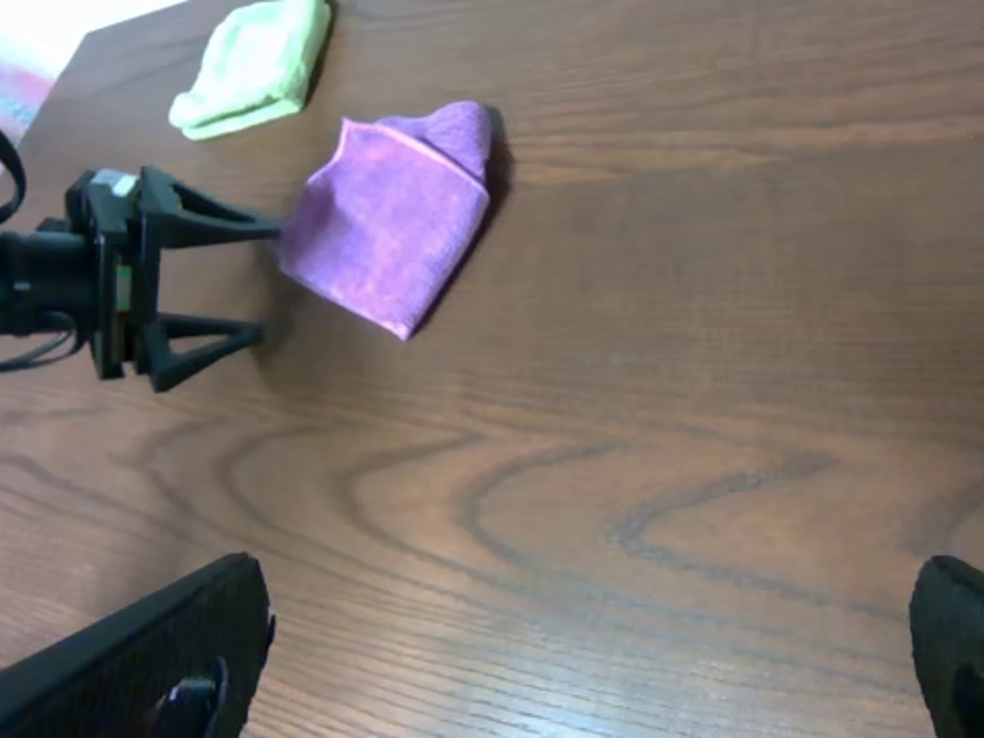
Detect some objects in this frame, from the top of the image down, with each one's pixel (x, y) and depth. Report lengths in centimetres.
- light green cloth: [257, 64]; 61.7 cm
- purple cloth: [378, 230]; 44.6 cm

